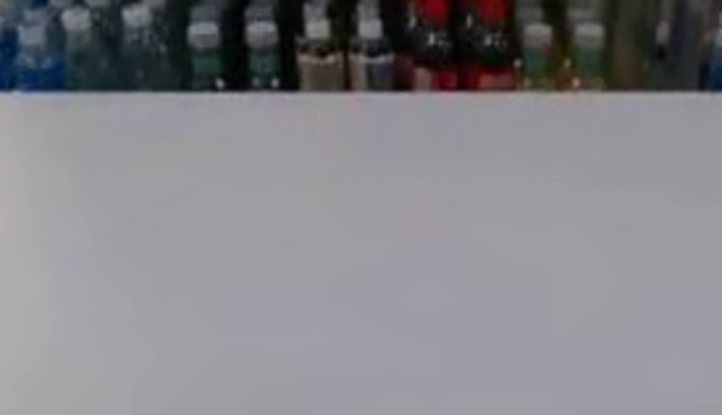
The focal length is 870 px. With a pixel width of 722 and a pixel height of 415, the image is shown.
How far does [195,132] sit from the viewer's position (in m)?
0.396

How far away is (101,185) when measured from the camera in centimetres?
36.0

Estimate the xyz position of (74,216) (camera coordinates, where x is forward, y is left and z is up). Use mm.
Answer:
(341, 106, -4)

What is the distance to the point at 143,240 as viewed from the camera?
32.6cm

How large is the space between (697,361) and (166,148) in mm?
236

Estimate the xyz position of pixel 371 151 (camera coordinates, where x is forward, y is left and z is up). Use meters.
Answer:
(0.379, -0.006, 0.024)

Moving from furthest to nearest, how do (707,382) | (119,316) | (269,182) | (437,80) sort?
(437,80)
(269,182)
(119,316)
(707,382)

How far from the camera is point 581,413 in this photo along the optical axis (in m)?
0.243

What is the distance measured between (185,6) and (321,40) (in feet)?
0.723

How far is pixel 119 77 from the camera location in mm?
1176

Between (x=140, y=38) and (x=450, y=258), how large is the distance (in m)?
0.914

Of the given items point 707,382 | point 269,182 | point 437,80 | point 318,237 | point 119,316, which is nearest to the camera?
point 707,382

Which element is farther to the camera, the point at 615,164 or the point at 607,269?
the point at 615,164

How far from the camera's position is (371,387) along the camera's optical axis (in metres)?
0.256

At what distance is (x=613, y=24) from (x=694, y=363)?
95.8 centimetres

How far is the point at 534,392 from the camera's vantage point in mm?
251

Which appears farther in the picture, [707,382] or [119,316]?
[119,316]

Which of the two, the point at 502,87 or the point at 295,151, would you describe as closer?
the point at 295,151

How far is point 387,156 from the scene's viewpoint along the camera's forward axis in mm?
374

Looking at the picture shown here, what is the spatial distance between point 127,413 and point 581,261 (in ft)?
0.527

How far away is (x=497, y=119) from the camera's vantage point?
0.404 meters

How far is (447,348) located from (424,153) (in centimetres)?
12.6

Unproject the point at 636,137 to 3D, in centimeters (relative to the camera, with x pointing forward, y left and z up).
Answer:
(38.6, -12.6, 3.2)
